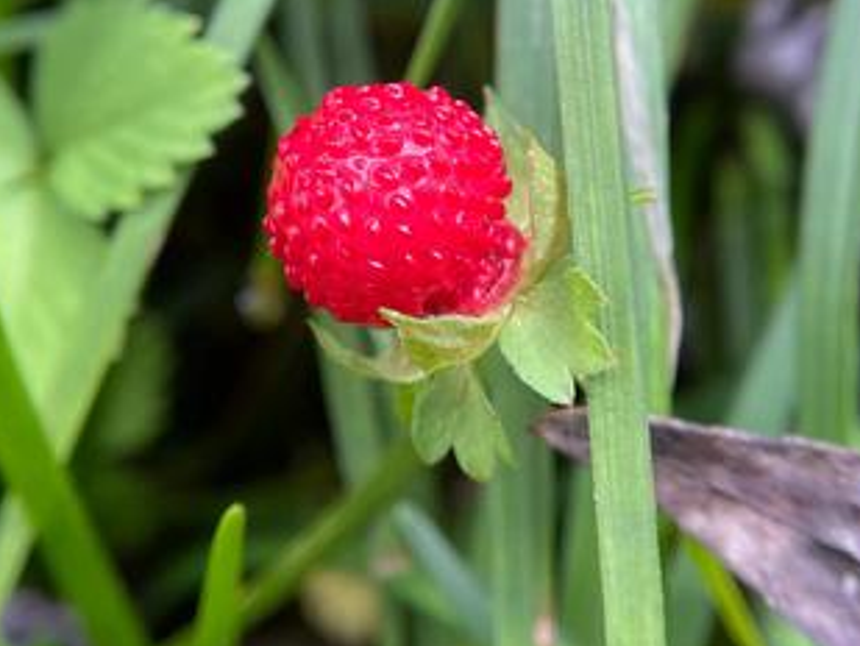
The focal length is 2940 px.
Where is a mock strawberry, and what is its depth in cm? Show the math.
Location: (393, 207)
Edge pixels: (279, 151), (519, 265)
Size in the image = √((519 - 279)² + (265 - 151)²) = 266 px
Real size ≈ 1.1 cm
Distance = focal length × real size / size in the image = 2940 × 1.1 / 266 = 12.2 cm
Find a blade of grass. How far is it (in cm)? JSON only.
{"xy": [638, 79], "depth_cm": 14.2}
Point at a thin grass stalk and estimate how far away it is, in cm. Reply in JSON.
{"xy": [858, 115], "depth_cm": 15.6}
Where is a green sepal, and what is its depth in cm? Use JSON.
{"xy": [532, 193], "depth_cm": 12.7}
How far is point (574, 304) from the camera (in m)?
0.123
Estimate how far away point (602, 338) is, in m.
0.122
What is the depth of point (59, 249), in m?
0.154
